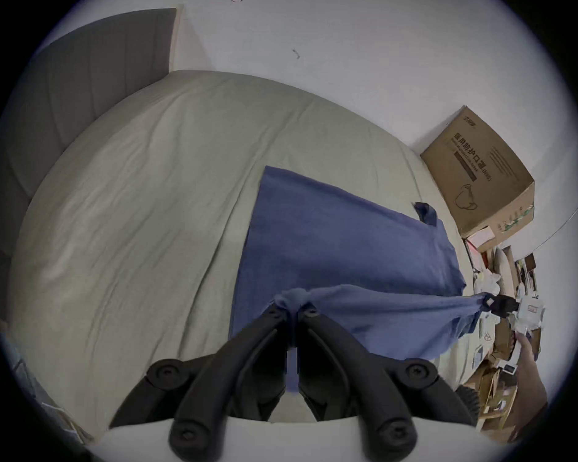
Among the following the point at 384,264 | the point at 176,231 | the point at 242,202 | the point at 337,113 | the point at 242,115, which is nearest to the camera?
the point at 176,231

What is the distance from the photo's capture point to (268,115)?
39.9 centimetres

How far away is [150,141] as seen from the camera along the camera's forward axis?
0.794ft

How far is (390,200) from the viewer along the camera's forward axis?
389mm

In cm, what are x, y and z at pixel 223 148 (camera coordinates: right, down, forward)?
(-12.2, -15.2, 28.6)

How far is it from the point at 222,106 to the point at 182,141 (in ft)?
0.62

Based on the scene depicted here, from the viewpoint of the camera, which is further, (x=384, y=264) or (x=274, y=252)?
(x=384, y=264)

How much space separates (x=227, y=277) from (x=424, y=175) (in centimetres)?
92.4

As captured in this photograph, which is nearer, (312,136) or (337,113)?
(312,136)

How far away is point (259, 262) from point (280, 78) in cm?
83.8

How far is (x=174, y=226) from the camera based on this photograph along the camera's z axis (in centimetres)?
19.5

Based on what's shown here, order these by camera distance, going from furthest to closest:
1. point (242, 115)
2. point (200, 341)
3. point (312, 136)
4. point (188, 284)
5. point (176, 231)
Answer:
point (312, 136)
point (242, 115)
point (176, 231)
point (188, 284)
point (200, 341)

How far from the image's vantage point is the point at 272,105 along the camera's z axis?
1.460 feet

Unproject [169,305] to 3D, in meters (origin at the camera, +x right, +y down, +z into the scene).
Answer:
(-0.131, 0.082, 0.151)

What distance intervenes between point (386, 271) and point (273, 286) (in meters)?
0.20

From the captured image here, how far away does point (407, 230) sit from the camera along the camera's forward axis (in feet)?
1.16

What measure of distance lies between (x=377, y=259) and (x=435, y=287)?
208mm

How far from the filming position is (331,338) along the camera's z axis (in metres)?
0.07

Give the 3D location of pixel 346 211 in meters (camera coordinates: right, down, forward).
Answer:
(0.104, -0.036, 0.307)

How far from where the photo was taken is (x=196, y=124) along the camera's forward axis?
0.30 m

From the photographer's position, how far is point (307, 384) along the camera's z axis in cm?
7.4

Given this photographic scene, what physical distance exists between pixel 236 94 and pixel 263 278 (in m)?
0.56

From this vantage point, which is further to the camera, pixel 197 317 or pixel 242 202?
pixel 242 202
